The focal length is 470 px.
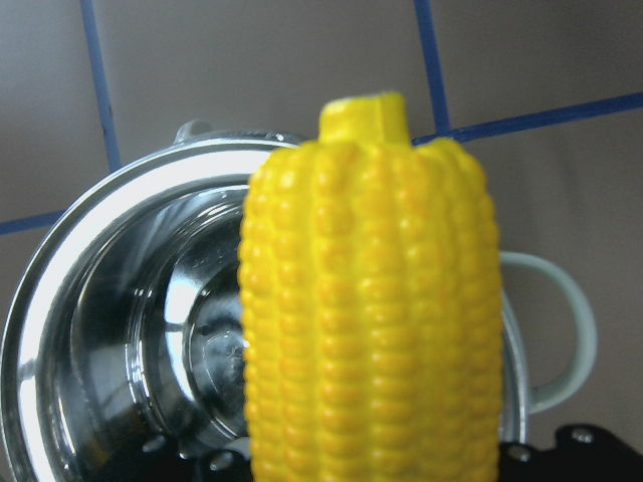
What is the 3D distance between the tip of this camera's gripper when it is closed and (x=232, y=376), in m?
0.165

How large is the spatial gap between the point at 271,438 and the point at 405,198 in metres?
0.059

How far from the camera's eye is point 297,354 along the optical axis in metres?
0.096

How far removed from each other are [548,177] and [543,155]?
0.60 inches

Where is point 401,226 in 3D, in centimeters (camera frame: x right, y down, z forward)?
(1.5, -0.3, 9.1)

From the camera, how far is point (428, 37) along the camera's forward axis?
0.321 metres

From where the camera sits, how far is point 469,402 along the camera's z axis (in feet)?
0.325

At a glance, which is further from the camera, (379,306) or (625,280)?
(625,280)

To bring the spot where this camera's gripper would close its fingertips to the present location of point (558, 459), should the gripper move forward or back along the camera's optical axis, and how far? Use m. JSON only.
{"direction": "back", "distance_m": 0.056}

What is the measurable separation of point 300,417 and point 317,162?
0.174 ft

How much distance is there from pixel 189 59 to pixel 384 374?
31.9cm

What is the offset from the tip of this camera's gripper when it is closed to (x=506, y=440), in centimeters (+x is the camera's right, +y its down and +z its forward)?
(6.0, 2.0, 2.3)

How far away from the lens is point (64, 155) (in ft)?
1.177

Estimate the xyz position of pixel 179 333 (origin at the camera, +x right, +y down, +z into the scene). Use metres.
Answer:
(-0.093, 0.059, 0.303)

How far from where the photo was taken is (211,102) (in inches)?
13.49

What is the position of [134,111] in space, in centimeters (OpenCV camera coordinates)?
(-14.2, -9.8, 35.1)

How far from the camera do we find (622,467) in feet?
0.332

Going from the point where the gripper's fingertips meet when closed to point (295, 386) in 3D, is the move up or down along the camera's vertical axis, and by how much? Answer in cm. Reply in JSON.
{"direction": "up", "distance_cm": 2.8}

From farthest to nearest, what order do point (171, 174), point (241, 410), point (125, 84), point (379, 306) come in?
point (125, 84)
point (241, 410)
point (171, 174)
point (379, 306)

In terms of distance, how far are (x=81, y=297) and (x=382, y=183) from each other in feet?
0.672

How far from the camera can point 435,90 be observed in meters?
0.322

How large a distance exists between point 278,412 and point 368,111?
0.217 ft

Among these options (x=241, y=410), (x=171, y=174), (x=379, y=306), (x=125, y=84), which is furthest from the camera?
(x=125, y=84)

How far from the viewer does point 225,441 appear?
303mm

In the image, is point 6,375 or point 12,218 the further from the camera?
point 12,218

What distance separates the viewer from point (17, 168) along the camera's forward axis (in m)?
0.365

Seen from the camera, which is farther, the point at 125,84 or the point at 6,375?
the point at 125,84
